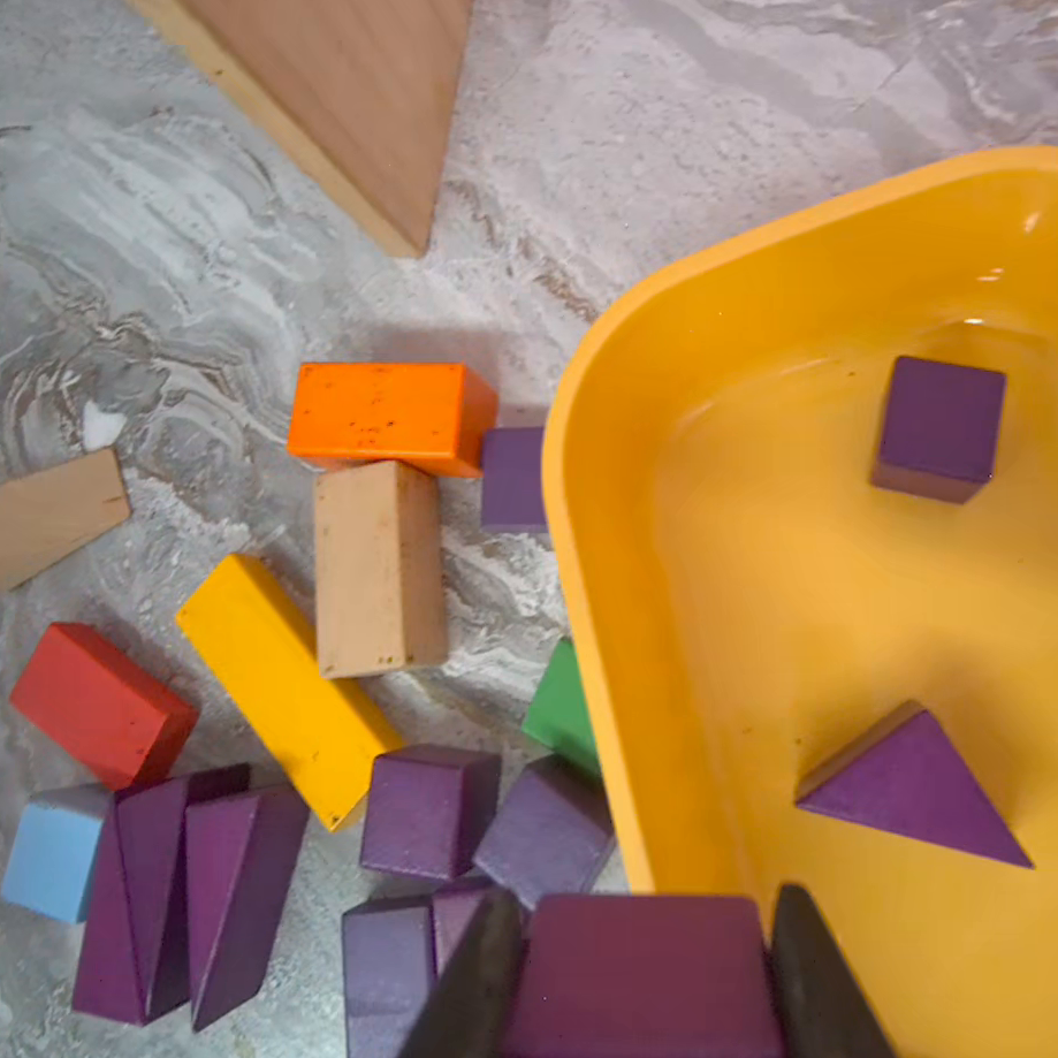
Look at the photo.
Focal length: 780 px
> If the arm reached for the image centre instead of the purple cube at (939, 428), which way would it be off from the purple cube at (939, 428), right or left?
Left
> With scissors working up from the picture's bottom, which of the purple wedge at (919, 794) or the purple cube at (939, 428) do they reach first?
The purple wedge
